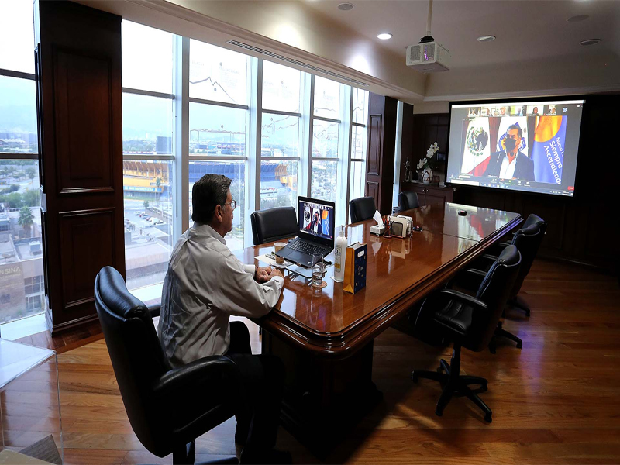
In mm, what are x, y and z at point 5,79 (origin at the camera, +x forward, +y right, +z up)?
(2873, -2240, 1124)

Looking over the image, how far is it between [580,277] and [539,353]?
8.40ft

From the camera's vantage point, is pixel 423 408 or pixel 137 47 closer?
pixel 423 408

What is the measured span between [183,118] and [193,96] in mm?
334

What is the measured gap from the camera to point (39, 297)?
328 centimetres

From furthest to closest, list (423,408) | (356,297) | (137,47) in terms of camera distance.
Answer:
(137,47) > (423,408) > (356,297)

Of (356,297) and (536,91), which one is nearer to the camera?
(356,297)

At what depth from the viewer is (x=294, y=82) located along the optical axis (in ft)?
18.3

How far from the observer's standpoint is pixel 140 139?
387 cm

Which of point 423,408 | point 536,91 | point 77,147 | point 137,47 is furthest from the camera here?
point 536,91

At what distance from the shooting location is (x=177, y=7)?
2.77 m

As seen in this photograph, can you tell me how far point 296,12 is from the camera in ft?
12.5

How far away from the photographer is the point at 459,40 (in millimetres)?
4734

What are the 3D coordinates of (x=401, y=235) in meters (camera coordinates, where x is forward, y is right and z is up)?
(3.22, 0.76, -0.02)

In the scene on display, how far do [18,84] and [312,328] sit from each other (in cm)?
301

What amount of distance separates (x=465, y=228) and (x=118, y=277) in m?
3.14

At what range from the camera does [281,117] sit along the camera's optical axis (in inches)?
215

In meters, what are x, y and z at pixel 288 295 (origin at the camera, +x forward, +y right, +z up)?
(1.89, -0.10, -0.31)

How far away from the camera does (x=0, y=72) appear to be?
2844 mm

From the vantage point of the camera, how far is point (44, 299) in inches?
129

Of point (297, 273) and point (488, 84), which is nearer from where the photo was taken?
point (297, 273)

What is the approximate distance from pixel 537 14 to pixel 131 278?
15.9 ft

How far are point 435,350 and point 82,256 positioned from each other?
2.82m
